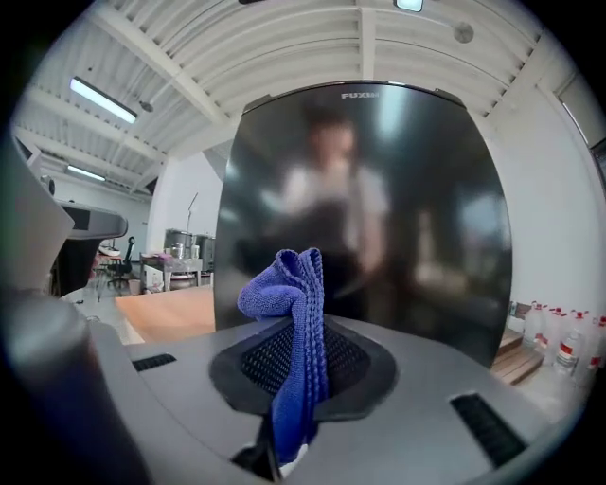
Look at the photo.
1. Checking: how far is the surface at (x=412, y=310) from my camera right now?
The surface at (x=412, y=310) sits about 10.5 centimeters away.
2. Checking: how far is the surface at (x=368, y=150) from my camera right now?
The surface at (x=368, y=150) sits about 12.7 centimeters away.
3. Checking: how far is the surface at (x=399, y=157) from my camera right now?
The surface at (x=399, y=157) sits about 11.9 centimeters away.
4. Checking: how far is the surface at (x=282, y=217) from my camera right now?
The surface at (x=282, y=217) sits about 14.8 centimeters away.
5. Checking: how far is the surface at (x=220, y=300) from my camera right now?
The surface at (x=220, y=300) sits about 16.6 centimeters away.
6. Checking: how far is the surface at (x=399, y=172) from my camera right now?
The surface at (x=399, y=172) sits about 11.9 centimeters away.
